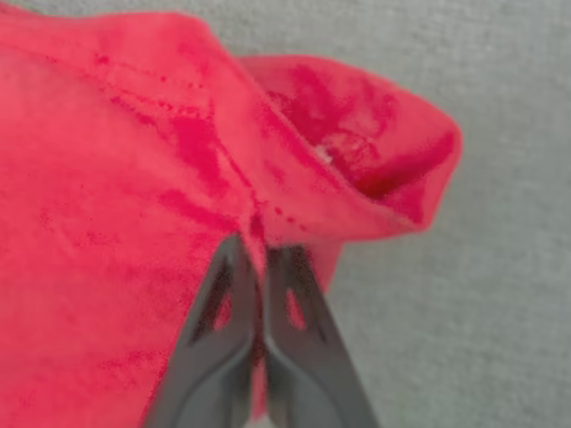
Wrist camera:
Question: Find the distance between the point at <31, 42> and the camera. Round it. Spell it out.
Answer: six inches

Question: What's the z-distance of the point at <509, 93> from the camera? Round it. Spell it out.
Answer: seven inches

Question: Distance from the point at <509, 93> to the point at <257, 14>? Round it. Spell it out.
Answer: three inches

